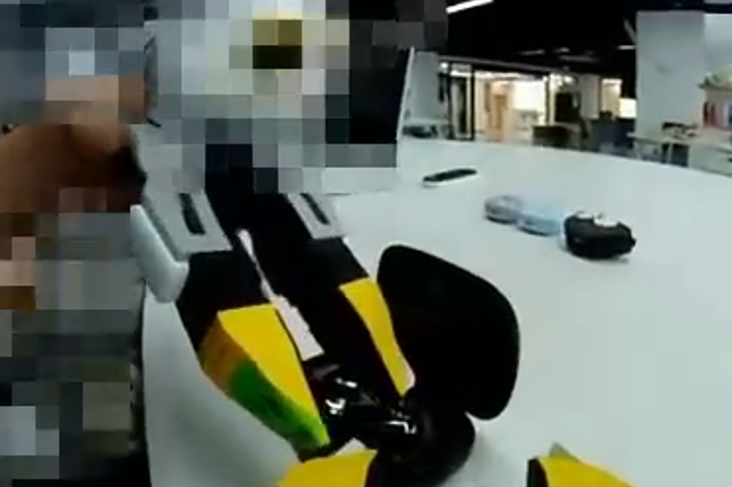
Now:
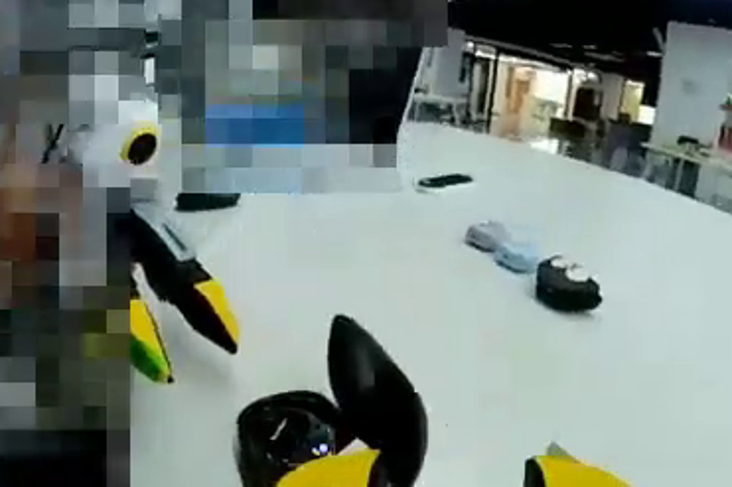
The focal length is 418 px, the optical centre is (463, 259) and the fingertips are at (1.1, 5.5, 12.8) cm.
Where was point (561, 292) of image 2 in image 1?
[592, 241]
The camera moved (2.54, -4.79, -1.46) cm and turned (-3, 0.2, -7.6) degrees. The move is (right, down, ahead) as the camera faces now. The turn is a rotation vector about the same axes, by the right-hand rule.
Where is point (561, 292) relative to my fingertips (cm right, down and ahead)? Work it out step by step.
Same point in image 1: (592, 241)
Lens distortion: small
Corrected for the turn = (592, 241) rotated by (3, -0.2, 7.6) degrees = (593, 236)
Disparity in y = 236 − 292 = -56 px
Pixels from centre = 236 − 259 = -23 px
Depth = (focal length × move down − pixels from centre × move ahead) ÷ disparity = (418 × (-4.79) − (-23) × (-1.46)) ÷ (-56) = (-2002.22 − 33.58) ÷ (-56) = -2035.8 ÷ (-56) = 36.4 cm
Right of the camera ≈ 8.7 cm
Down from the camera ≈ 2.9 cm
From the fingertips = (right, down, depth) − fingertips = (8.7, 2.9, 36.4) − (1.1, 5.5, 12.8) = (7.6, -2.6, 23.6) cm
Between the fingers? no
